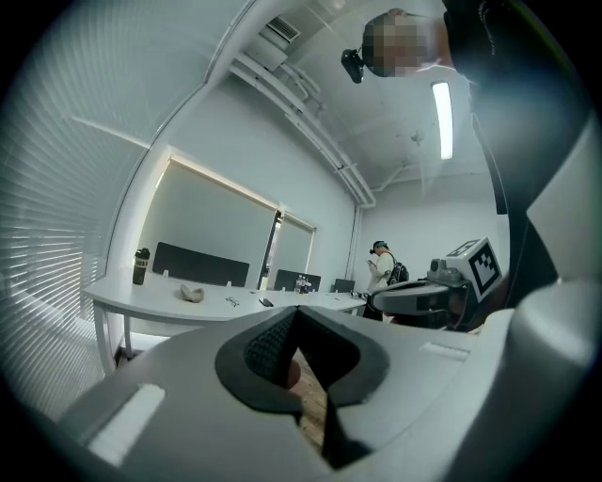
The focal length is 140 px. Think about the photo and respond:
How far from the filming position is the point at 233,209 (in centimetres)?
144.3

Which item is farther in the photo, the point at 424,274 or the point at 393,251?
the point at 393,251

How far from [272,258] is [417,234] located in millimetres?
2855

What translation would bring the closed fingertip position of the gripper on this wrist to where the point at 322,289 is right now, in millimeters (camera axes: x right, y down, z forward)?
(360, 799, 2178)

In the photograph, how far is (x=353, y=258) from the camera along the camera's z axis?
10.064 ft

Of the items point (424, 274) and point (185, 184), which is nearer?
point (185, 184)

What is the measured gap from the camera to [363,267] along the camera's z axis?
2974 mm

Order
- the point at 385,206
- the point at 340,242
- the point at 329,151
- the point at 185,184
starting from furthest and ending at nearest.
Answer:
the point at 385,206 > the point at 340,242 > the point at 329,151 > the point at 185,184

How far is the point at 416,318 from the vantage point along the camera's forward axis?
153mm

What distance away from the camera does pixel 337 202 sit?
2753 millimetres

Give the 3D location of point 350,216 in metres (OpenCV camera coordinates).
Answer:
(1.159, -0.522, 3.160)

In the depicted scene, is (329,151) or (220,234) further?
(329,151)

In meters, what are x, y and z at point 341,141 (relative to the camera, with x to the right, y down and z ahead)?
(0.884, -2.056, 2.613)

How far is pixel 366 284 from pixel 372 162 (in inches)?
111.83

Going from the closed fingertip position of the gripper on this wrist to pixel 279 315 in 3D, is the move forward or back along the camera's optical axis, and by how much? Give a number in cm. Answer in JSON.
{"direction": "back", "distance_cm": 1.8}

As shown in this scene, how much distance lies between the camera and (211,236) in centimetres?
127.1

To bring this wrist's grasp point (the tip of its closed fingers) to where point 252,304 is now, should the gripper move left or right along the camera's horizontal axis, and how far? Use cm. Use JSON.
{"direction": "left", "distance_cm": 34.7}

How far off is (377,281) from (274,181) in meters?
1.97

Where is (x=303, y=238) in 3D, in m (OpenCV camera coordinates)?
(0.051, 0.000, 2.241)

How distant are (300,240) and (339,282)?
1.07 m

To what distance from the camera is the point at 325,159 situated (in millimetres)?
2428

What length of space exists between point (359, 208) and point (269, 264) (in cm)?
267.9

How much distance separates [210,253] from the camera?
4.126ft

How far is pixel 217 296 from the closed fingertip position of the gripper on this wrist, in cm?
103.9

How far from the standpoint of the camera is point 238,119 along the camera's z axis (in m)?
1.28

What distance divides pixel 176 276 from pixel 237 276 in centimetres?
53.1

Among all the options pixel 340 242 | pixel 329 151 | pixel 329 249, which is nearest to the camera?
pixel 329 151
